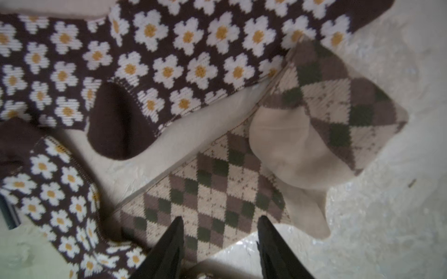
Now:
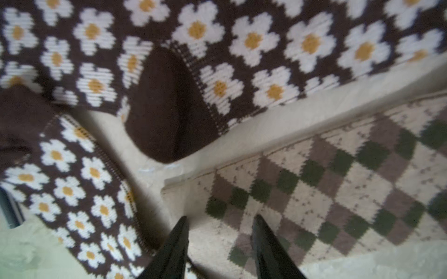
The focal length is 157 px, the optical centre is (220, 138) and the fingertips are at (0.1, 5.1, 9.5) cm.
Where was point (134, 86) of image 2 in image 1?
[91, 109]
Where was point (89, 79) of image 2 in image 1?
[62, 107]
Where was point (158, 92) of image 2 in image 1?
[106, 112]
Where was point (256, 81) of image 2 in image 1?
[172, 97]
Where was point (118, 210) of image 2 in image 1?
[87, 207]
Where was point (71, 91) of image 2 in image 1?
[51, 116]
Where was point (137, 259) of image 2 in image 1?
[96, 247]
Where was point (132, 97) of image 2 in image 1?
[90, 116]
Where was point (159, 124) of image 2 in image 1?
[107, 133]
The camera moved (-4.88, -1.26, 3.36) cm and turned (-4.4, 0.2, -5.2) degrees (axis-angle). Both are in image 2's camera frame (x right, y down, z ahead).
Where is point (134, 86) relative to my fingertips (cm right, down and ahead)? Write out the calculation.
Same point in image 1: (91, 109)
Lens distortion: small
Without the rotation = (91, 109) rotated by (4.4, -0.2, 5.2) degrees = (91, 84)
Disparity in x = 91 - 134 = -43 px
Pixels from centre = 91 - 220 = -129 px
Depth = (focal length * move right - pixels from centre * move ahead) / disparity = (157 * (-4.88) - (-129) * 3.36) / (-43) = (-766.16 - (-433.44)) / (-43) = -332.72 / (-43) = 7.7 cm
Right of the camera: about -4.2 cm
Down from the camera: about -2.4 cm
Offset = (right, down, depth) - fingertips = (-4.2, -2.4, 7.7) - (0.1, 5.1, 9.5) = (-4.3, -7.5, -1.8) cm
Would closing now pinch that exact spot? no
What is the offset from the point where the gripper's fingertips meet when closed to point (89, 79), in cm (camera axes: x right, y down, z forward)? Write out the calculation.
Same point in image 1: (62, 107)
Lens distortion: small
Without the rotation = (62, 107) rotated by (4.4, -0.2, 5.2) degrees = (61, 79)
Disparity in x = 61 - 89 = -28 px
Pixels from centre = 61 - 220 = -159 px
Depth = (focal length * move right - pixels from centre * move ahead) / disparity = (157 * (-4.88) - (-159) * 3.36) / (-28) = (-766.16 - (-534.24)) / (-28) = -231.92 / (-28) = 8.3 cm
Right of the camera: about -7.0 cm
Down from the camera: about -2.9 cm
Offset = (right, down, depth) - fingertips = (-7.0, -2.9, 8.3) - (0.1, 5.1, 9.5) = (-7.1, -8.0, -1.2) cm
Would closing now pinch that exact spot? no
